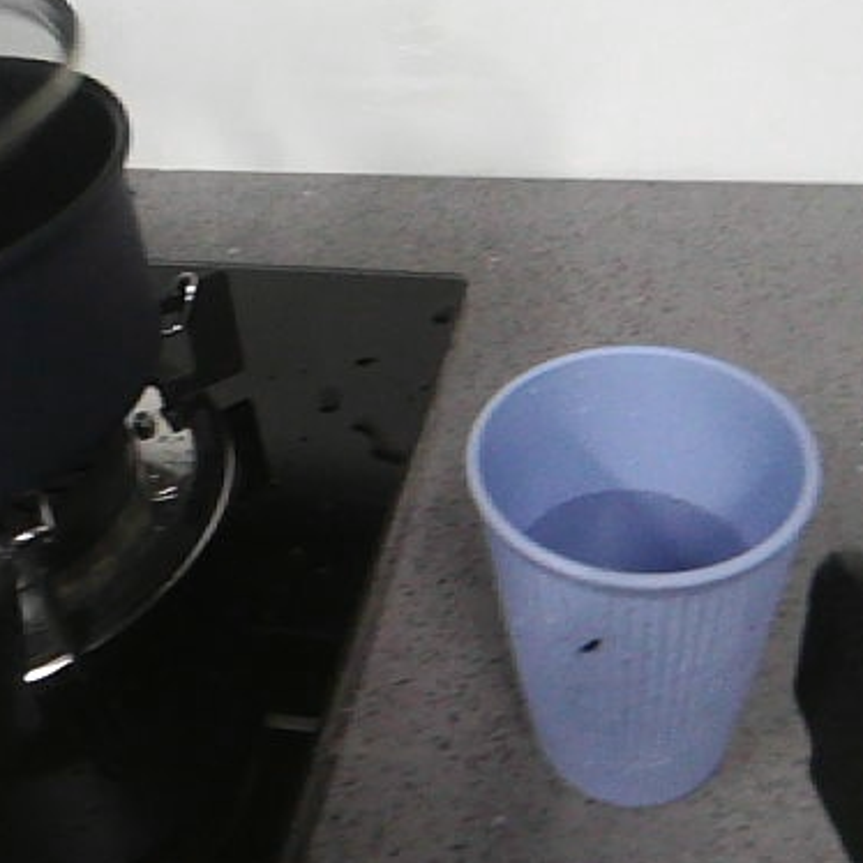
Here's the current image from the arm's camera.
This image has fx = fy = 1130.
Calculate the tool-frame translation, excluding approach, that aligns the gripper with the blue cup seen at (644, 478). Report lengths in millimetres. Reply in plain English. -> The sideways and vertical offset from the gripper's axis to the blue cup seen at (644, 478) is 64 mm to the right and 80 mm down.
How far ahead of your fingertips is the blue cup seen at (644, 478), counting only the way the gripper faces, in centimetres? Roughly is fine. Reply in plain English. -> Along where the gripper points, the separation between its tips and the blue cup seen at (644, 478) is 19 cm.
